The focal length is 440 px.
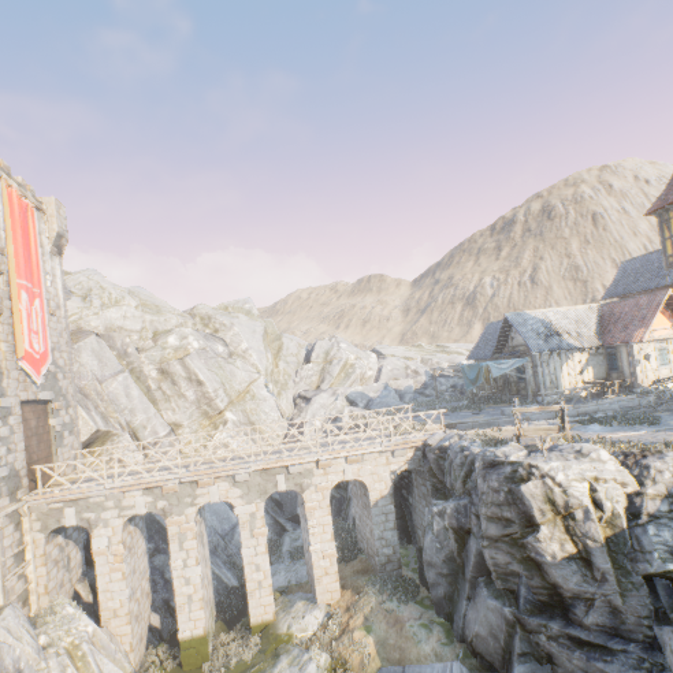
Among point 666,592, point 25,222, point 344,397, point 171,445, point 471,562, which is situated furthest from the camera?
point 344,397

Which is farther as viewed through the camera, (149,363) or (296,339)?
(296,339)

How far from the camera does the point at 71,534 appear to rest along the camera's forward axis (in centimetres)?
1977

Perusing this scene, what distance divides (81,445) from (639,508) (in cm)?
2528

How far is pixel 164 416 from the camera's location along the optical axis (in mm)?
32463

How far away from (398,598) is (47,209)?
1013 inches

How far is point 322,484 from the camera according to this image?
64.1ft

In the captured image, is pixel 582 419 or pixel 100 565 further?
pixel 582 419

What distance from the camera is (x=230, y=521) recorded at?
2900cm

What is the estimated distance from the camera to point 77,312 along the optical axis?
101 feet

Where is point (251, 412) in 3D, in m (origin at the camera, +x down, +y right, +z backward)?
(6.53, -7.26, -36.36)

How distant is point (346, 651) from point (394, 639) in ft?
6.12

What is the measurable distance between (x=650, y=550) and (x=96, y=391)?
2893cm

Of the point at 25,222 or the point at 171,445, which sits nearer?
the point at 25,222

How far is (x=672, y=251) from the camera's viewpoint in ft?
74.9

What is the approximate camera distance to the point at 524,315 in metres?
32.2

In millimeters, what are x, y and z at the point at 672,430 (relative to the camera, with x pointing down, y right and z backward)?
(3623, 12688, -16816)

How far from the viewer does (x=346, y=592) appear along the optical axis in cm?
1943

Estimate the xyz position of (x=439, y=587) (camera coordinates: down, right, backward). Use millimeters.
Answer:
(10030, 4082, -16960)

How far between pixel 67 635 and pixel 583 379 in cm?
3197

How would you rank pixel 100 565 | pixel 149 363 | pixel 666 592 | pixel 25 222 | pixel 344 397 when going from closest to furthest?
1. pixel 666 592
2. pixel 100 565
3. pixel 25 222
4. pixel 149 363
5. pixel 344 397

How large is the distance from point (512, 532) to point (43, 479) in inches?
782

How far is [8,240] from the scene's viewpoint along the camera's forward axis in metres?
18.5
